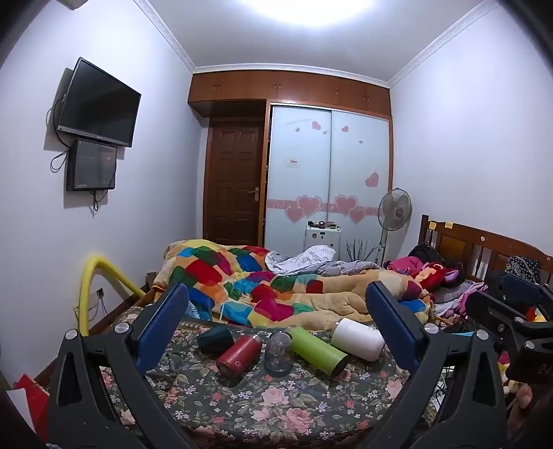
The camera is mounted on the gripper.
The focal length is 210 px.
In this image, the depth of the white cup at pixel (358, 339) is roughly 43 cm.
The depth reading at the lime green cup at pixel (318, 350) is 42 cm.
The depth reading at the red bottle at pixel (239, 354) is 40 cm.
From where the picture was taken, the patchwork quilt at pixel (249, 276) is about 111 cm away.
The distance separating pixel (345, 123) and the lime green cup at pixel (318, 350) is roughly 246 cm.
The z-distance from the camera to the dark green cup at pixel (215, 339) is 44 cm.
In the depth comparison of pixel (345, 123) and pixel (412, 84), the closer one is pixel (412, 84).
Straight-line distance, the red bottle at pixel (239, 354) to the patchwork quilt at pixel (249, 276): 72 cm.
